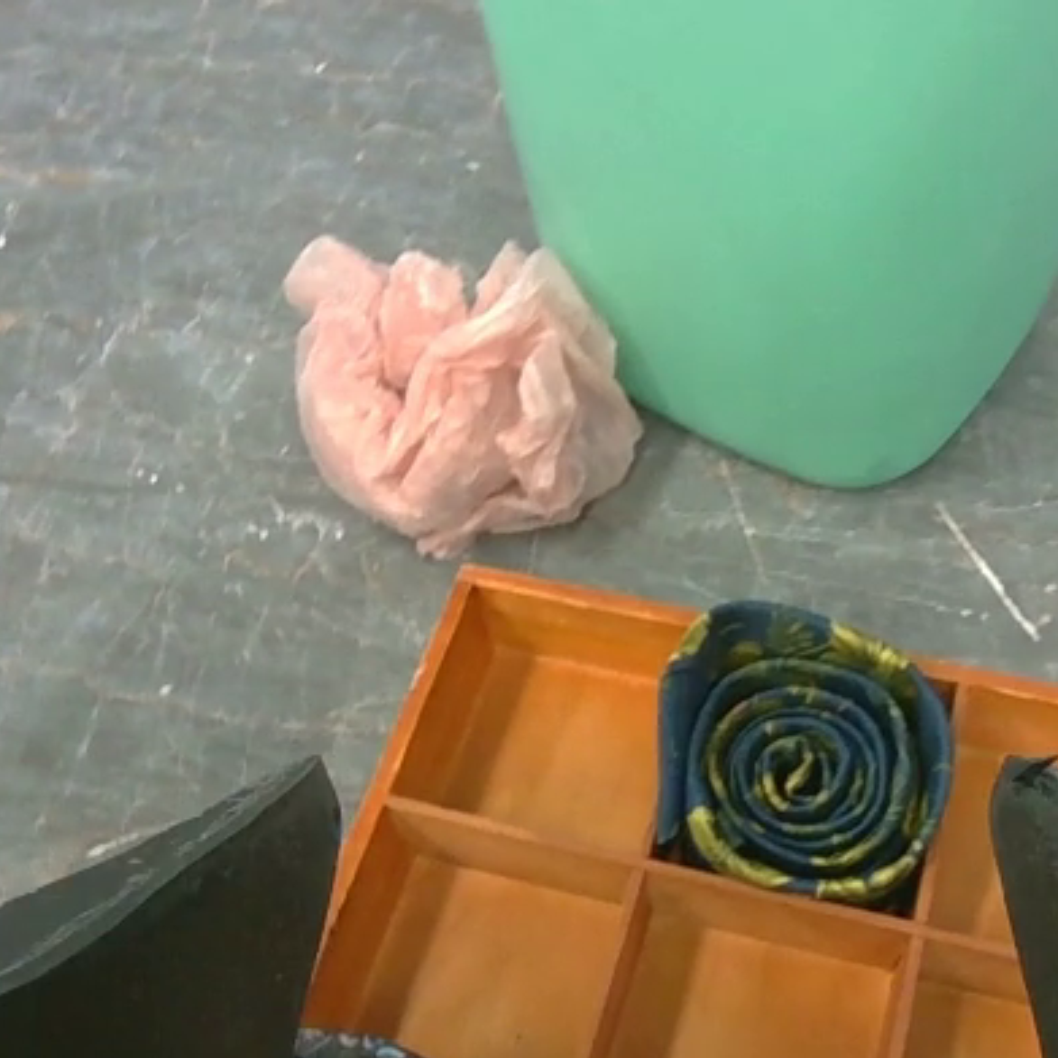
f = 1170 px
1. what move in the camera's directions, left/right, up/down and forward/back, gets the trash bag at (466,418) to where the trash bin at (810,163) is? In cm, please.
right by 11.0 centimeters / up by 5.4 centimeters / back by 8.4 centimeters
2. In terms of width, is the trash bag at (466,418) larger than 20 centimeters? Answer yes or no.
no
